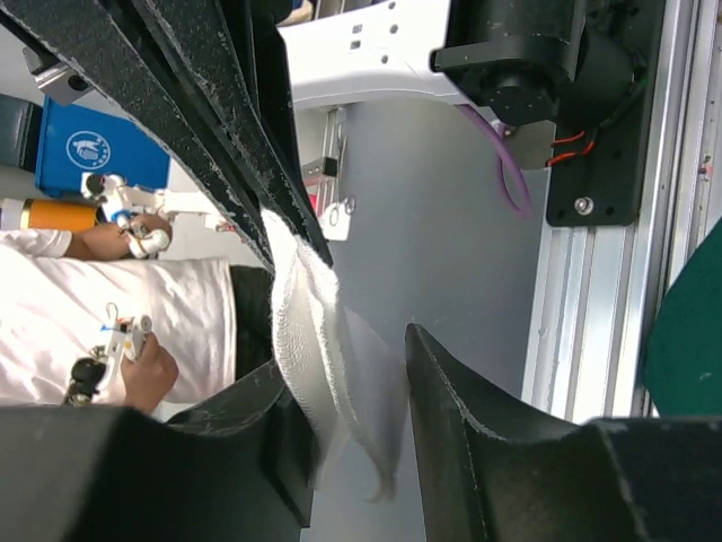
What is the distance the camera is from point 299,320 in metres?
0.08

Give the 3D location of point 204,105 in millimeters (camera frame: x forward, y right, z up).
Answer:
(91, -34, 36)

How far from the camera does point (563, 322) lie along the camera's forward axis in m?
0.34

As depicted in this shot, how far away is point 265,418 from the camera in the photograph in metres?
0.07

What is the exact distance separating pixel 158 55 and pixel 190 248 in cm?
103.8

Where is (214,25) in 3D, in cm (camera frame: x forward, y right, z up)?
(8.6, -3.0, 4.9)

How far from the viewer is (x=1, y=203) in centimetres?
145.8

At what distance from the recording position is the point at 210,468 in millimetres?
49

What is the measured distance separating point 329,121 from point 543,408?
0.60 meters

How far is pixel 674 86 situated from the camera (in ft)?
0.94

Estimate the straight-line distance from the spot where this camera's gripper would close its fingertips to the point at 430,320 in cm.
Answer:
34.2

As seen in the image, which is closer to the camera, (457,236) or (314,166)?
(457,236)

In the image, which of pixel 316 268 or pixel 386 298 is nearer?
pixel 316 268

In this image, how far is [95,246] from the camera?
35.46 inches

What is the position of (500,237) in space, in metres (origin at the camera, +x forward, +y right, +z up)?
(0.406, 0.119, 0.037)

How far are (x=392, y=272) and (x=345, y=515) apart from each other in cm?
33.4

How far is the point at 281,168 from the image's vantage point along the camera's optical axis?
0.10 m

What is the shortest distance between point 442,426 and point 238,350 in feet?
2.94

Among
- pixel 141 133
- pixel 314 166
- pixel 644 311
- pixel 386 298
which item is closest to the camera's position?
pixel 644 311

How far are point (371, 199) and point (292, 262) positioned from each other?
1.793ft

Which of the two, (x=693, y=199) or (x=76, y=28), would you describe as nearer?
(x=76, y=28)

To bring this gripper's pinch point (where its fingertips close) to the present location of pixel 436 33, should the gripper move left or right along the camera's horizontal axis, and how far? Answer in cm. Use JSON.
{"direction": "right", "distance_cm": 4.0}

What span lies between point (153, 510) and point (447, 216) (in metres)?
0.46

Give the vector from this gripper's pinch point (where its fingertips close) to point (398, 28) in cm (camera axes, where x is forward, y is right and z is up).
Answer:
(12.4, 1.9, 17.3)

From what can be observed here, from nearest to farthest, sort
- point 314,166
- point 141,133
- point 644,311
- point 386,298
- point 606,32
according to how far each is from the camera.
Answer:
point 644,311 → point 606,32 → point 386,298 → point 314,166 → point 141,133

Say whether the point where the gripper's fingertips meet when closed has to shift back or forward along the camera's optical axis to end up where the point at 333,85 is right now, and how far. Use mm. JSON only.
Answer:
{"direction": "forward", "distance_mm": 168}

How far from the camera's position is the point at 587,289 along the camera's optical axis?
33.0 centimetres
